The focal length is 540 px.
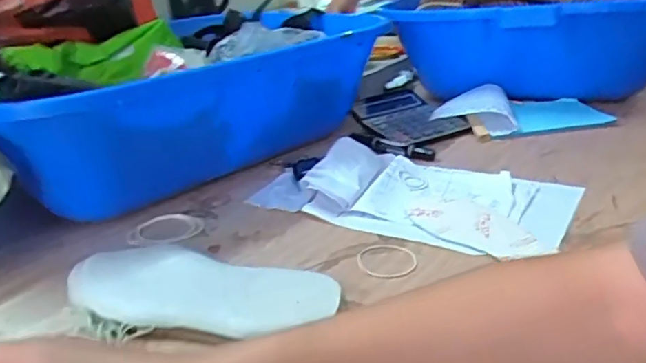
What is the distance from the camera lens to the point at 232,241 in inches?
22.07

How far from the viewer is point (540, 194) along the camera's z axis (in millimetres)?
590

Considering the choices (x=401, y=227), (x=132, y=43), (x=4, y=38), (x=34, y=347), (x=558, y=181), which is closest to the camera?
(x=34, y=347)

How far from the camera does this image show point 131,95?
0.523 metres

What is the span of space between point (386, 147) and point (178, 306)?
393mm

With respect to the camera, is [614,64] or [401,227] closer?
[401,227]

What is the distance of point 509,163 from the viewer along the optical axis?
26.58 inches

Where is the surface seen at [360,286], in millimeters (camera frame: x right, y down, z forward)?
(32, 90, 465)

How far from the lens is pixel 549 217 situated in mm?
540

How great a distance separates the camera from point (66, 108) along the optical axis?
19.70 inches

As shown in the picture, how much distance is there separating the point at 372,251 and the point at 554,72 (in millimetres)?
490

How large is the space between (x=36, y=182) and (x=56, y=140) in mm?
81

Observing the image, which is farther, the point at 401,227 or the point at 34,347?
the point at 401,227

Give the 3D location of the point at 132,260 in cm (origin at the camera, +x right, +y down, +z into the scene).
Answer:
(-17.7, 7.3, 50.3)

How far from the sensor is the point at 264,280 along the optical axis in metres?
0.459

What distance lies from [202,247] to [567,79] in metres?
0.608

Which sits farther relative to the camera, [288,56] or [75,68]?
[75,68]

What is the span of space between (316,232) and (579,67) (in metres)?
0.514

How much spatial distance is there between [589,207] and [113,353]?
478 millimetres

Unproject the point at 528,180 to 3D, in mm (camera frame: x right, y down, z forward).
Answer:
(236, -1, 621)

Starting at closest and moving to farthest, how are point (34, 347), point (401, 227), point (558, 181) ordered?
point (34, 347), point (401, 227), point (558, 181)

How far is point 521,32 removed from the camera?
2.538ft

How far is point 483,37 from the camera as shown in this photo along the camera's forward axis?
80.0 centimetres
